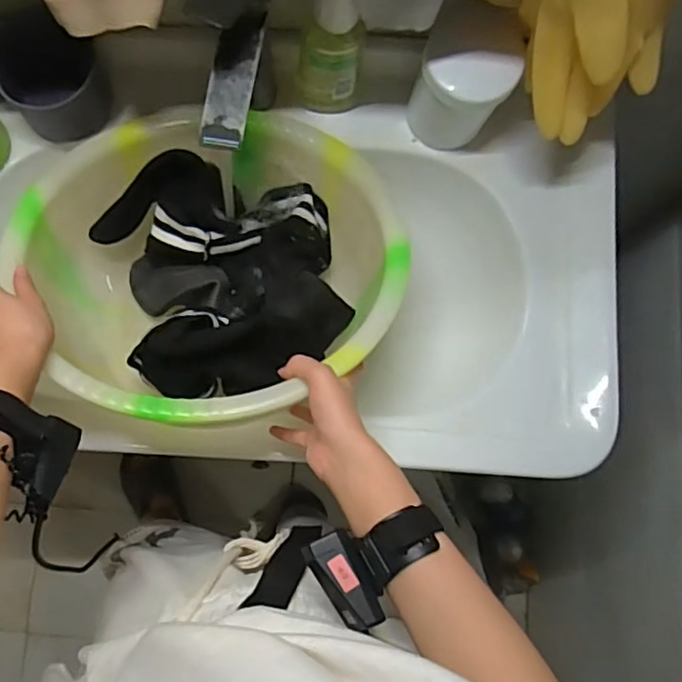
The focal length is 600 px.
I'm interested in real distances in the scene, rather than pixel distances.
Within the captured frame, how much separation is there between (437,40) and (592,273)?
288mm

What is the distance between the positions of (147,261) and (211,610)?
41.9cm

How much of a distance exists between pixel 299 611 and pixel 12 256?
0.428 meters

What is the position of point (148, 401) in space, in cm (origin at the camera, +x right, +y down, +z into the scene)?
(-16.1, 5.1, 47.7)

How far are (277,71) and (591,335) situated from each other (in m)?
0.444

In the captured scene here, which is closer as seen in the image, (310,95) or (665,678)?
(310,95)

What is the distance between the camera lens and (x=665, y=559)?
982mm

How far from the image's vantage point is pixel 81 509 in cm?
131.8

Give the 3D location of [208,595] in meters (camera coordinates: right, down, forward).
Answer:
(-0.110, 0.211, 0.466)

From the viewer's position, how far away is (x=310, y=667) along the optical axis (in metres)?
0.325

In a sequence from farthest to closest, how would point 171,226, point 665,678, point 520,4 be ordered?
point 665,678 → point 171,226 → point 520,4

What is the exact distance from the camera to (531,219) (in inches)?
28.14

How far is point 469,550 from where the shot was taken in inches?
46.52

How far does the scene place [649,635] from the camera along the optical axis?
992 millimetres

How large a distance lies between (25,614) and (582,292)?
139.0 centimetres

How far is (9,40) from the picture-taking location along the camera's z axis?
652 millimetres

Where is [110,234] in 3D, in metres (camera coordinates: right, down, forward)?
(-0.259, -0.117, 0.653)

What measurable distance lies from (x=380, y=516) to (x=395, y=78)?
46.5cm

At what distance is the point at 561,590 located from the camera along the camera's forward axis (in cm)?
124.2

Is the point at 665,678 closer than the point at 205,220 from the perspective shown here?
No

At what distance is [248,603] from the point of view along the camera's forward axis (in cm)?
41.7

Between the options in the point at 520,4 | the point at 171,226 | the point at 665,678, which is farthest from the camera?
the point at 665,678
